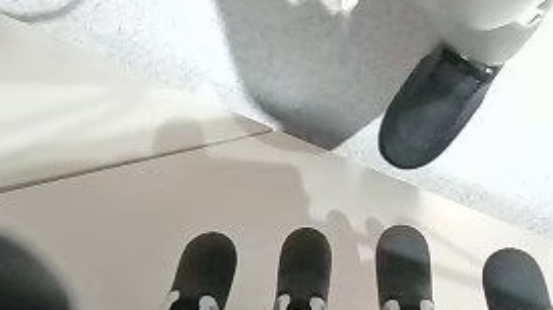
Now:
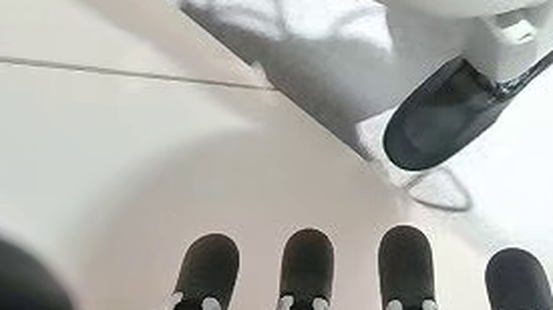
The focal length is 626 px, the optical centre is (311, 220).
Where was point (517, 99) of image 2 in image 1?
[499, 77]
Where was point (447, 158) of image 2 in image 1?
[443, 149]
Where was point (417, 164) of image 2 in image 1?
[414, 161]
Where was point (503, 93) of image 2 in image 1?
[487, 74]
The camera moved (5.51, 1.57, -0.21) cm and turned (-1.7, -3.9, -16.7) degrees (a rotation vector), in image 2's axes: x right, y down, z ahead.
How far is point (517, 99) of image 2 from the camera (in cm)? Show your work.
Match in image 1: (499, 77)
Lens distortion: small
With the camera's turn undone = (499, 77) rotated by (1.7, 3.9, 16.7) degrees = (585, 122)
Shift in x = 585 - 517 = 68 px
Pixels from centre = 585 - 311 = 274 px
Depth = (focal length * move right - pixels from centre * move ahead) / shift = (626 * 5.51 - 274 * (-0.21)) / 68 = (3449.26 - (-57.54)) / 68 = 3506.8 / 68 = 51.6 cm
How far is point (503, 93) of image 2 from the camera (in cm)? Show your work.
Match in image 1: (487, 74)
Lens distortion: small
With the camera's turn undone = (487, 74) rotated by (1.7, 3.9, 16.7) degrees = (573, 116)
Shift in x = 573 - 503 = 70 px
Pixels from centre = 573 - 311 = 262 px
Depth = (focal length * move right - pixels from centre * move ahead) / shift = (626 * 5.51 - 262 * (-0.21)) / 70 = (3449.26 - (-55.02)) / 70 = 3504.28 / 70 = 50.1 cm
